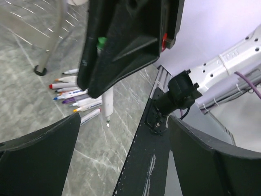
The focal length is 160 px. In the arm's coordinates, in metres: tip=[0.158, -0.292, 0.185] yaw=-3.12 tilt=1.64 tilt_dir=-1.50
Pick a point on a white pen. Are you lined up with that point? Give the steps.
White pen: pixel (109, 104)
Spot straight below the gripper: (59, 171)
Offset right in the picture ≈ -0.005 m (measured parallel to the ground, though from here the point appears right of the landing spot)
Offset up in the picture ≈ 0.031 m
Picture right, in the arm's axes = (cos(yaw), sin(yaw)) = (cos(-3.12), sin(-3.12)) = (-1.000, -0.022)
Picture up, in the arm's axes = (-sin(yaw), cos(yaw)) = (0.022, -1.000)
Move = offset right × picture right + offset up × picture up = -0.005 × (-1.000, -0.022) + 0.031 × (0.022, -1.000) = (0.006, -0.031) m
Target = tip + move = (0.158, -0.292) + (0.006, -0.031) = (0.164, -0.323) m
Length of the move = √(0.006² + (-0.031)²) = 0.032 m
Lined up (within 0.02 m)? 0.032 ≥ 0.02, so no
